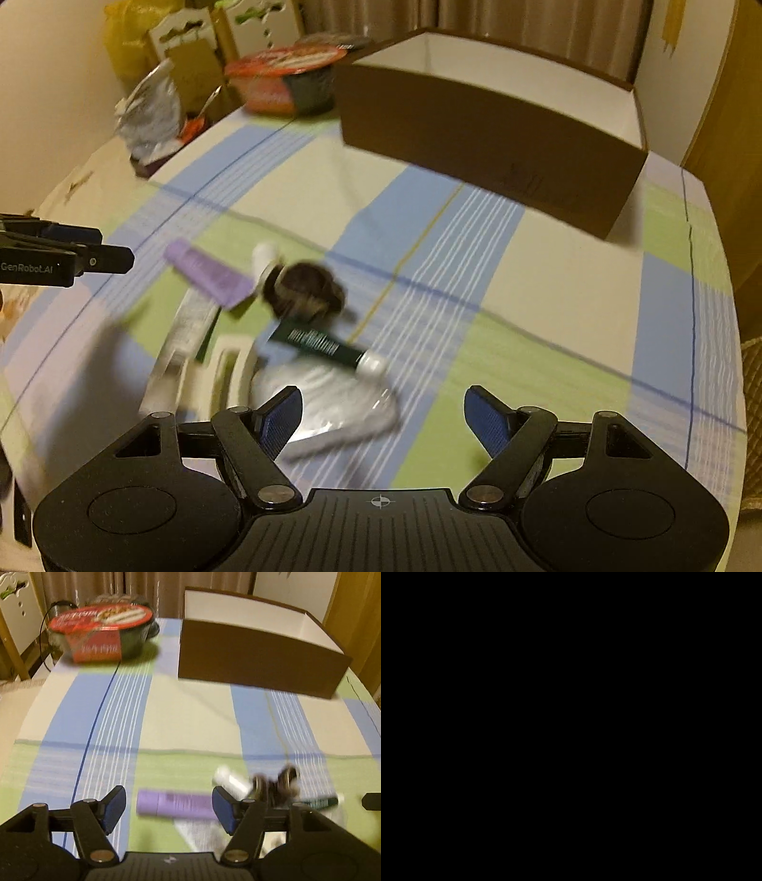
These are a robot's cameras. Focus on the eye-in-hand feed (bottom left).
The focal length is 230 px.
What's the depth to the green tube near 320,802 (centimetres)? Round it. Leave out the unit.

23

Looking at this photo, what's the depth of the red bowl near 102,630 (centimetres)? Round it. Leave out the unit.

35

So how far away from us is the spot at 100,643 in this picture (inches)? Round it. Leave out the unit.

15

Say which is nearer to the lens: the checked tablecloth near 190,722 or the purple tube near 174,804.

purple tube

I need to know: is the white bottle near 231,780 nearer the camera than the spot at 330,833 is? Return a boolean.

False

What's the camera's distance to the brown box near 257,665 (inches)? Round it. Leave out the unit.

15

